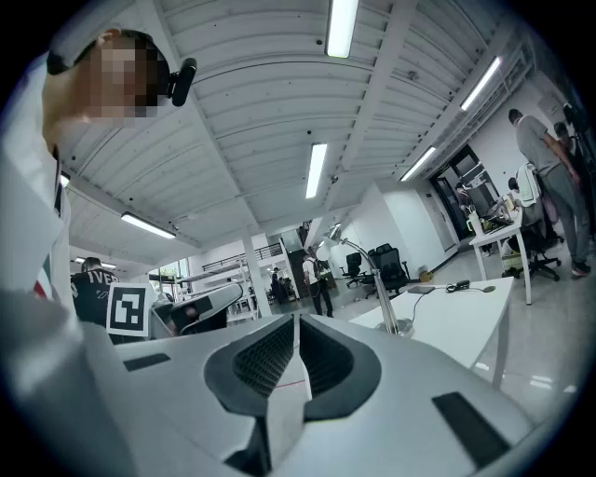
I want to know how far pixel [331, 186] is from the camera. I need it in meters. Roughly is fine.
About 3.2 meters.
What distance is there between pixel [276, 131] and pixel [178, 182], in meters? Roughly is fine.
About 1.7 meters.
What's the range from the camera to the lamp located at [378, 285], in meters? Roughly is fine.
About 0.5 meters.
